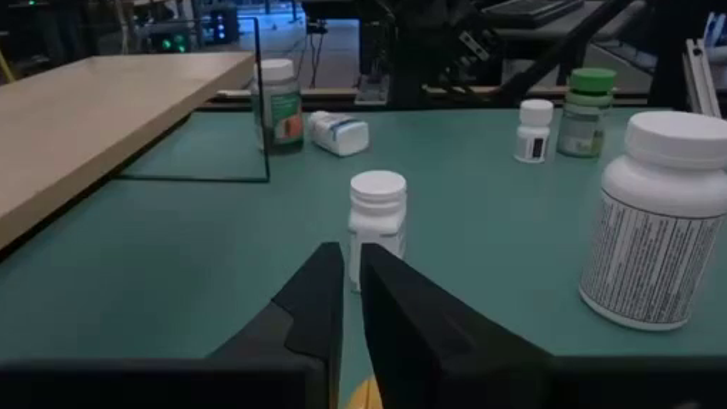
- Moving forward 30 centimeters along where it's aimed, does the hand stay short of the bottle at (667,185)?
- No
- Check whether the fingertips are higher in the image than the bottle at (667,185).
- No
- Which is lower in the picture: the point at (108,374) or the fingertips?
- The point at (108,374)
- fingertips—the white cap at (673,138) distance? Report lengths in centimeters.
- 23.3 centimeters
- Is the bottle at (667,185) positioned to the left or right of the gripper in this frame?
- Right
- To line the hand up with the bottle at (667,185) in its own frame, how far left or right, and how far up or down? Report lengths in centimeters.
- 18.7 centimeters right, 3.1 centimeters down
